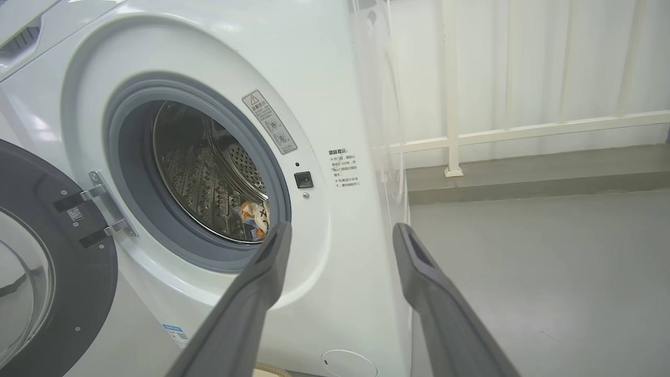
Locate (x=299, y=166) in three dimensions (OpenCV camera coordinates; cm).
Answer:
(-4.5, -2.8, 32.9)

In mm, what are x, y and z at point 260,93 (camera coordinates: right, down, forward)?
(-87, -111, 297)

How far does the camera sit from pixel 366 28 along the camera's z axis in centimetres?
27.7

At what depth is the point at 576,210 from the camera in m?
0.81

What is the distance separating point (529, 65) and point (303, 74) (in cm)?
93.6

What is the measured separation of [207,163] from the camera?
69.0 centimetres

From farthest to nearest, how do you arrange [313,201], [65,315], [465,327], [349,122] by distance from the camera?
[65,315]
[313,201]
[349,122]
[465,327]

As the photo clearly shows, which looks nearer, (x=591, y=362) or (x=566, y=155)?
(x=591, y=362)

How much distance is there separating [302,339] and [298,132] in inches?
15.29

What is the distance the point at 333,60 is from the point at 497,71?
876 millimetres

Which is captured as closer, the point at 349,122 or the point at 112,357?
the point at 349,122

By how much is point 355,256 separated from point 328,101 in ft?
0.67

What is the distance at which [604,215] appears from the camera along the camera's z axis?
0.75m

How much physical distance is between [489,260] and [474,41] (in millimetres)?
707

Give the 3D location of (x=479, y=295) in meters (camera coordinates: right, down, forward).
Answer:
(0.365, 0.271, 0.640)

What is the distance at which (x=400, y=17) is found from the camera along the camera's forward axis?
84.8 centimetres

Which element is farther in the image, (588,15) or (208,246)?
(588,15)

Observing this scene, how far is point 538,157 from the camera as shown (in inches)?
40.06

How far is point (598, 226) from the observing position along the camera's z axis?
2.377ft

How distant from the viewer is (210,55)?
28.8 cm

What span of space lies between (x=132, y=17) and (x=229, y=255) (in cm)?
38.4

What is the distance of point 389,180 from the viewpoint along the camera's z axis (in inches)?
14.12

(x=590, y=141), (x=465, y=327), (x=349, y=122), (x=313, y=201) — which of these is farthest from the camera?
(x=590, y=141)
